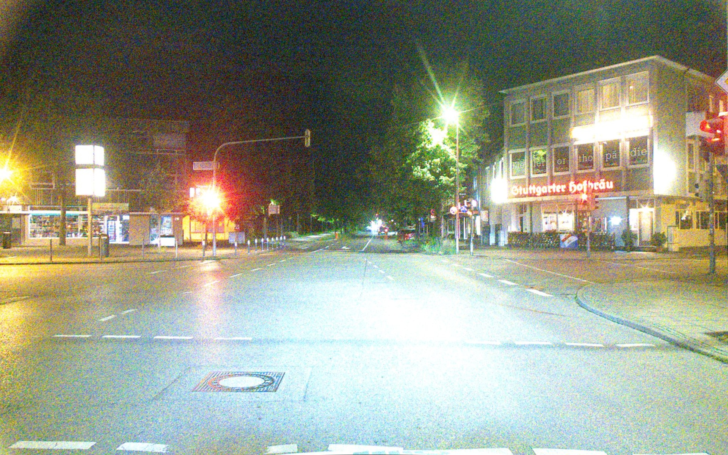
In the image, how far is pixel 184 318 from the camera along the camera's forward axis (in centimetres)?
1020

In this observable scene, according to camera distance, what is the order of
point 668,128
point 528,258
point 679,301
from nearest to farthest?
point 679,301 < point 528,258 < point 668,128

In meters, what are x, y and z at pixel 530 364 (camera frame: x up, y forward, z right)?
(-1.53, 6.99, 1.83)

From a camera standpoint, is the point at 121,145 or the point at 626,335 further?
the point at 121,145

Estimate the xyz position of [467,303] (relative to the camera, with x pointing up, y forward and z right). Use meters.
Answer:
(-1.56, 12.57, 2.00)

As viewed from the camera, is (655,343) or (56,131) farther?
(56,131)

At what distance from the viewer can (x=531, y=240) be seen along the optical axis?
39.6 metres

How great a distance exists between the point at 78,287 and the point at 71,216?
38347 mm

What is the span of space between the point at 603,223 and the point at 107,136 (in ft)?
113

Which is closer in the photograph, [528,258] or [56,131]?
[528,258]

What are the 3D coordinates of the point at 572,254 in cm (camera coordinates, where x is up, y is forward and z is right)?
(-154, 3191, 1054)

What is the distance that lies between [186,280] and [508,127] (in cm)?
2800

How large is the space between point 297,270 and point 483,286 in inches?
314

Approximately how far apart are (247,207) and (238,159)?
467cm

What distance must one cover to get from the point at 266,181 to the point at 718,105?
1573 inches

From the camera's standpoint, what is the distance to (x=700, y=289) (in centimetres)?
1434

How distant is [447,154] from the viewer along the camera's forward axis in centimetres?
3899

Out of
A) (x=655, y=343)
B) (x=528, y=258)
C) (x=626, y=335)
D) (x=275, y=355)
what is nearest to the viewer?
(x=275, y=355)

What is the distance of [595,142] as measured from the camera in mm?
35990

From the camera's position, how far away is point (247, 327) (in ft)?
30.8

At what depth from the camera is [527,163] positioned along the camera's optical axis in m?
39.6

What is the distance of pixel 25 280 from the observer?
18314mm

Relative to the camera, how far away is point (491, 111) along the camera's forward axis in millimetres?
40013
